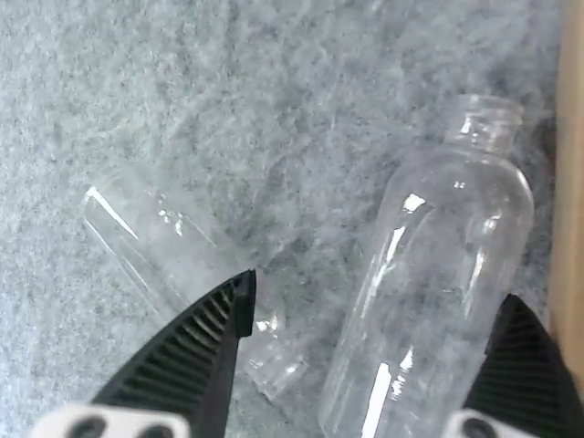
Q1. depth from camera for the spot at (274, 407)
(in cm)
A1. 17.6

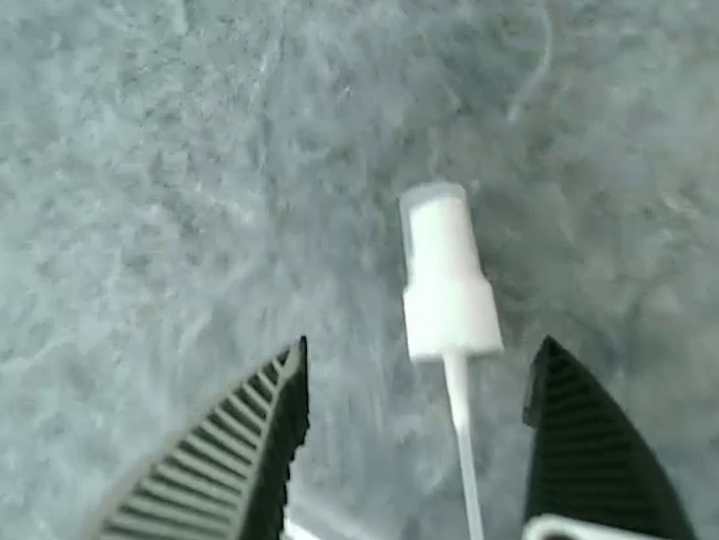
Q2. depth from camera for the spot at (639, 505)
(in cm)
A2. 8.3

